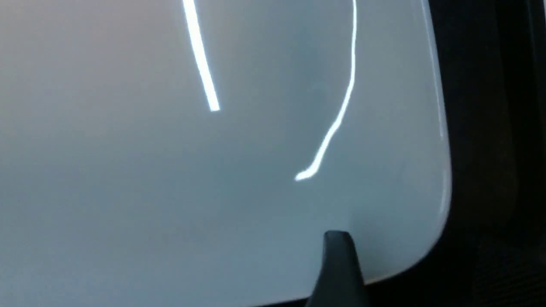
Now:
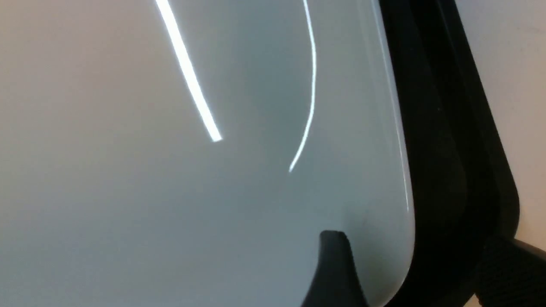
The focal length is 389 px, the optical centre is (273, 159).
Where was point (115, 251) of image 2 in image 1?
[155, 194]
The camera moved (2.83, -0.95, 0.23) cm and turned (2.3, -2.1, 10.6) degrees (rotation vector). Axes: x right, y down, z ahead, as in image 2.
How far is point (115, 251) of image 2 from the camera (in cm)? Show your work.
In image 1: (155, 194)
Lens distortion: small
Corrected for the turn = (155, 194) rotated by (-2.3, 2.1, -10.6) degrees = (180, 229)
Parallax in x = 180 - 115 = 65 px
Pixels from centre = 180 - 273 = -93 px
Depth = (focal length * move right - pixels from centre * move ahead) / parallax = (389 * 2.83 - (-93) * 0.23) / 65 = (1100.87 - (-21.39)) / 65 = 1122.26 / 65 = 17.3 cm
